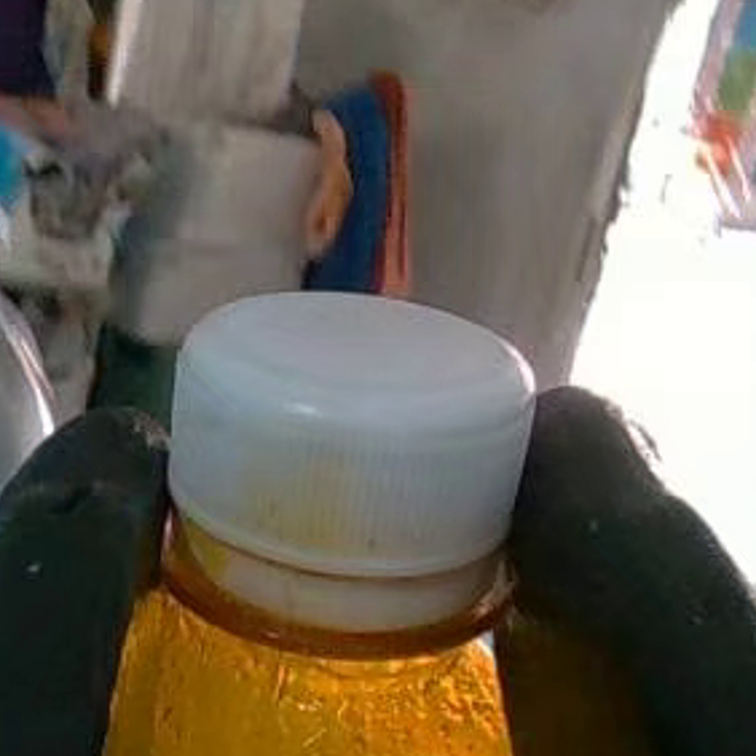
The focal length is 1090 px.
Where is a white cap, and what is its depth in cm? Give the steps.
Location: (347, 424)
Edges: (175, 416), (524, 454)
Span in pixels = √((524 - 175)² + (454 - 416)²) = 351 px
Actual span ≈ 2.6 cm
Depth = focal length × actual span / span in pixels = 1090 × 2.6 / 351 = 8.1 cm
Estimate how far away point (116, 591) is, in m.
0.069
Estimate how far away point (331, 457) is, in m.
0.075
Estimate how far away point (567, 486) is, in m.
0.079
